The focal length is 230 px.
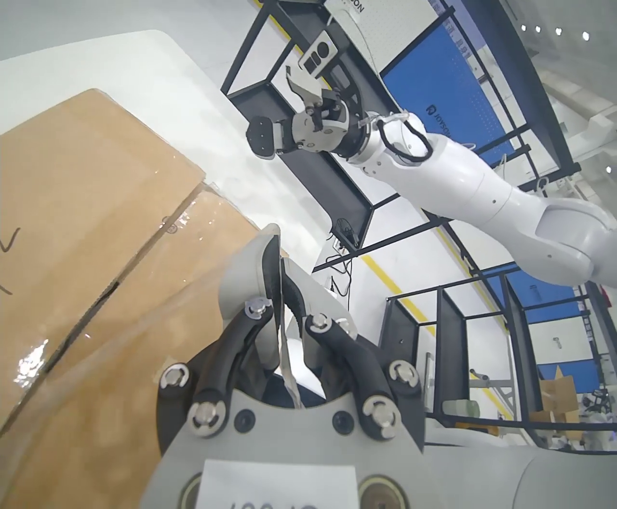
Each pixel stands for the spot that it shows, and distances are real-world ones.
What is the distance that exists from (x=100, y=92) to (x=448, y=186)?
0.421 metres

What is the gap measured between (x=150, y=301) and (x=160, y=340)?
29mm

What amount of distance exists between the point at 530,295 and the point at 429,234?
1.907m

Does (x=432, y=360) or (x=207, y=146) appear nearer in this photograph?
(x=207, y=146)

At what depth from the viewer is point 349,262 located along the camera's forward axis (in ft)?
5.234

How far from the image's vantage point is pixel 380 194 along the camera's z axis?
2290 mm

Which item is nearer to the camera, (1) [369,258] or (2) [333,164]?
(2) [333,164]

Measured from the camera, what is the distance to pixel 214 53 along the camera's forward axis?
148.3 cm

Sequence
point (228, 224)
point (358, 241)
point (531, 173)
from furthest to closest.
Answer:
point (531, 173) → point (358, 241) → point (228, 224)

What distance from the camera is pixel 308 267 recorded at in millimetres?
528

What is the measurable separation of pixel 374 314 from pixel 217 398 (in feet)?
5.527

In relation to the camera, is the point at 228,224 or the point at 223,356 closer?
the point at 223,356

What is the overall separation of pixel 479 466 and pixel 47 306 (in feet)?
1.632

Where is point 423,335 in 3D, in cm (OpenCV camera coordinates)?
(106.8, 63.4, 188.2)

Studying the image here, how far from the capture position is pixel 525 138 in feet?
7.071

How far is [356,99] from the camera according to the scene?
1.026 feet

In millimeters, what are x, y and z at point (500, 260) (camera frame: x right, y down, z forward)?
(2762, 15, 2970)

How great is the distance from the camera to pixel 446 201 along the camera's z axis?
0.351 meters

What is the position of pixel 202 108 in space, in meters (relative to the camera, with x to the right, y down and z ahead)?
(-0.189, -0.308, 0.460)

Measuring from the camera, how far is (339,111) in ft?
0.881

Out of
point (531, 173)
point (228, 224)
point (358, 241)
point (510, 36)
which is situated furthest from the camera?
point (531, 173)

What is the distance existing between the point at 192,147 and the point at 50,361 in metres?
0.399

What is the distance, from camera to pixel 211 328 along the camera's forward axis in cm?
18.4
